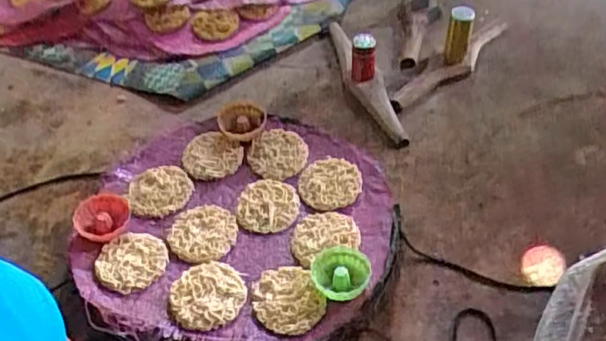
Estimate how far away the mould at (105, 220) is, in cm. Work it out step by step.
Edge pixels: (72, 218), (130, 218)
Real size ≈ 6.6 cm
Size in the image = 130 - 72 = 58 px
Focal length ≈ 590 px
Distance = focal length × real size / size in the image = 590 × 6.6 / 58 = 67.1 cm
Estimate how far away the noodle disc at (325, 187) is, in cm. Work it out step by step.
Edge pixels: (297, 182), (362, 182)
Real size ≈ 7.9 cm
Size in the image = 362 - 297 = 65 px
Distance = focal length × real size / size in the image = 590 × 7.9 / 65 = 71.7 cm
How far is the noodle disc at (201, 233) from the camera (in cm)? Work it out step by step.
Edge pixels: (167, 233), (237, 233)
Real size ≈ 8.1 cm
Size in the image = 237 - 167 = 70 px
Distance = focal length × real size / size in the image = 590 × 8.1 / 70 = 68.3 cm
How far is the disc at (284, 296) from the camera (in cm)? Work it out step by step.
Edge pixels: (251, 301), (327, 301)
Real size ≈ 7.8 cm
Size in the image = 327 - 251 = 76 px
Distance = focal length × real size / size in the image = 590 × 7.8 / 76 = 60.6 cm
